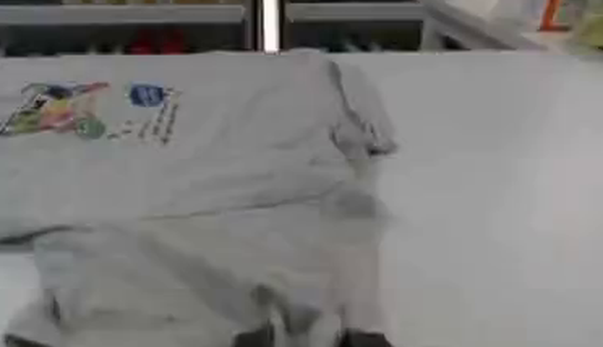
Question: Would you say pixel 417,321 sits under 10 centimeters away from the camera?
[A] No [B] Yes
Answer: [A] No

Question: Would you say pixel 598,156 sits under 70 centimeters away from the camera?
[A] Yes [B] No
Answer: [A] Yes

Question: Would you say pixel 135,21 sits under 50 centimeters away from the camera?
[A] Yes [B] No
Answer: [B] No

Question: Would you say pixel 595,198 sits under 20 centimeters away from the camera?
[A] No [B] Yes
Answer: [A] No

